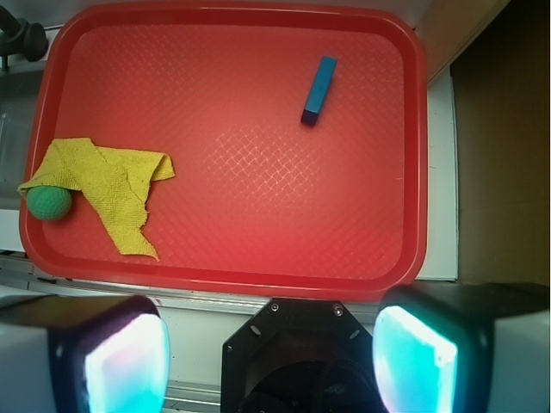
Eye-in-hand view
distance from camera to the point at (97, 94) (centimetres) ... 30.8
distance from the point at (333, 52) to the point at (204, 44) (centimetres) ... 14.6
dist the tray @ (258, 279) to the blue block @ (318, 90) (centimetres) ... 19.6
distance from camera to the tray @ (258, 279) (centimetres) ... 27.5
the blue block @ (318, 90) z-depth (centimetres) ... 28.1
